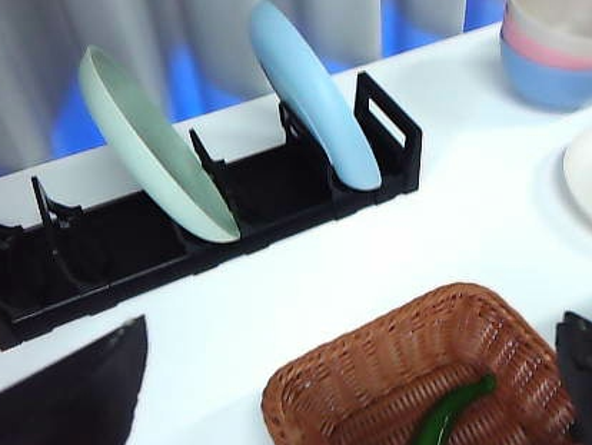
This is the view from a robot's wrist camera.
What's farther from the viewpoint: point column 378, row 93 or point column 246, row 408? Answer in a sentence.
That's point column 378, row 93.
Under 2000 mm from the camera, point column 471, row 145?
yes
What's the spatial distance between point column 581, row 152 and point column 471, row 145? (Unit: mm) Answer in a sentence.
It's about 118 mm.
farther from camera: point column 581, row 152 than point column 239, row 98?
no
